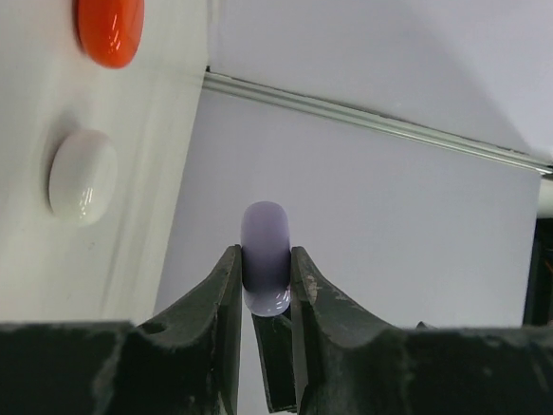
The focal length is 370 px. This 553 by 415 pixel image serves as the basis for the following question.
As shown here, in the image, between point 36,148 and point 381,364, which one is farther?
point 36,148

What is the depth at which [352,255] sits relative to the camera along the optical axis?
881 millimetres

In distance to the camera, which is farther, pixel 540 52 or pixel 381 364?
pixel 540 52

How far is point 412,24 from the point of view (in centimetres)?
54.7

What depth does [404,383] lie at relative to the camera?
0.032 meters

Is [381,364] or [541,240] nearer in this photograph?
[381,364]

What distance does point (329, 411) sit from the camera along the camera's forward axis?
63 mm

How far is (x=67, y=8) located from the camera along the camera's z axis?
0.150 metres

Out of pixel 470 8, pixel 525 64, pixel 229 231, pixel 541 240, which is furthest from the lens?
pixel 541 240

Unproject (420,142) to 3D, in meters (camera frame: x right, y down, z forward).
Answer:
(0.364, -0.163, 0.935)

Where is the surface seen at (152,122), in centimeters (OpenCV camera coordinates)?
(-12.3, -8.5, 36.4)

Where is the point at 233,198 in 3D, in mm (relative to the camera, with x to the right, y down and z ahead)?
(-97, -21, 837)

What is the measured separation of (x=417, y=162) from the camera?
929 millimetres

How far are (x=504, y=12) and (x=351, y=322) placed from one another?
1.905ft

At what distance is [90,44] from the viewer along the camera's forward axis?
0.164 meters

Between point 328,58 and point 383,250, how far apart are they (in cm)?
46.3

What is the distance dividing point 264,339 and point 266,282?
0.558 feet

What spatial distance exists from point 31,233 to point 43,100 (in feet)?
0.189

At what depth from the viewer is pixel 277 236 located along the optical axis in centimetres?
14.4

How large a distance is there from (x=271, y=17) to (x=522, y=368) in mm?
659

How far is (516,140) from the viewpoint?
89.8 centimetres

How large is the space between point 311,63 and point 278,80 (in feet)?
0.393

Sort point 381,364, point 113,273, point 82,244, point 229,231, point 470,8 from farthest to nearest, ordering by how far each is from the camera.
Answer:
point 229,231 > point 470,8 > point 113,273 > point 82,244 > point 381,364
